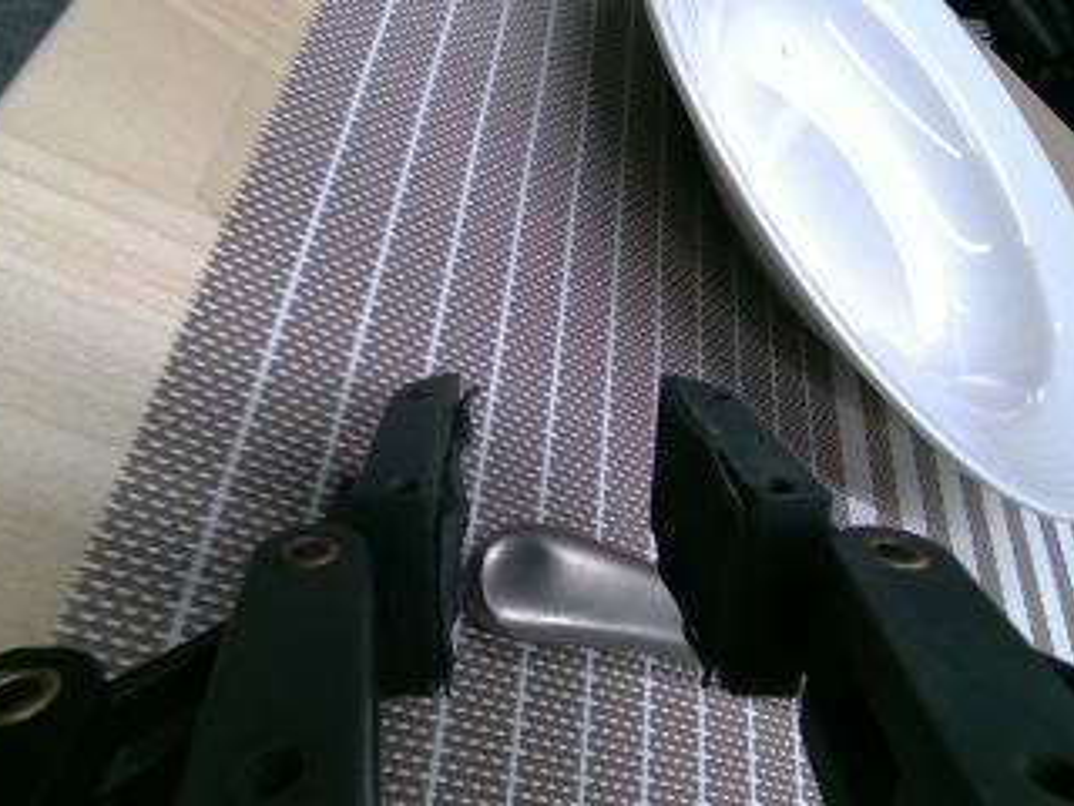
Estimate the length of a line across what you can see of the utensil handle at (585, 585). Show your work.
Real size ≈ 1.7 cm
Edges: (577, 646), (592, 543)
Size in pixels = √((592 − 577)² + (646 − 543)²) = 104 px
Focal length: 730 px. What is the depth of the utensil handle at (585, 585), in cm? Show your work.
Depth = focal length × real size ÷ size in pixels = 730 × 1.7 ÷ 104 = 11.9 cm
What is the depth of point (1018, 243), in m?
0.24
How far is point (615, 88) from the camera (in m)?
0.19
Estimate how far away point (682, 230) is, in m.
0.18
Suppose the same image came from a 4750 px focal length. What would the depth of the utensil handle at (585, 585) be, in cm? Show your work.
Depth = focal length × real size ÷ size in pixels = 4750 × 1.7 ÷ 104 = 77.6 cm
